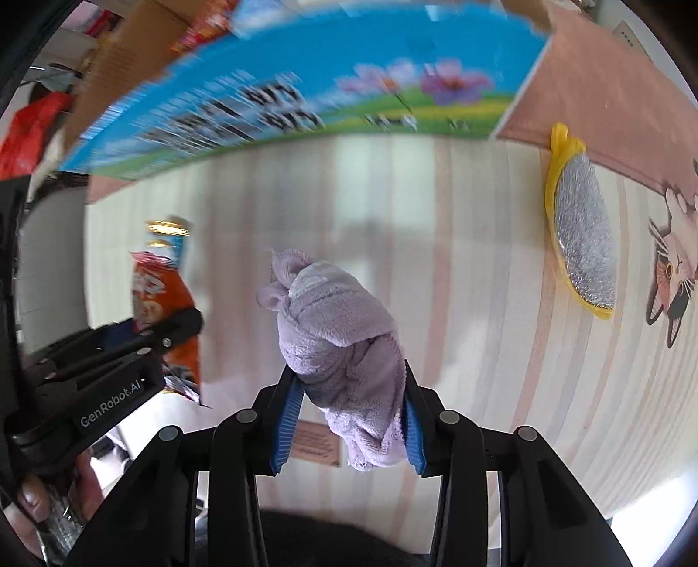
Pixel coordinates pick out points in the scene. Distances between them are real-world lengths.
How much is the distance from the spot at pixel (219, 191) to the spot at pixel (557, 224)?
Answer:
The 3D distance between the spot at pixel (219, 191) and the spot at pixel (557, 224) comes to 240mm.
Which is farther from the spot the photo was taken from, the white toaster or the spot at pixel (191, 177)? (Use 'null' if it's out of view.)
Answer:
null
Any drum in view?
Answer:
No
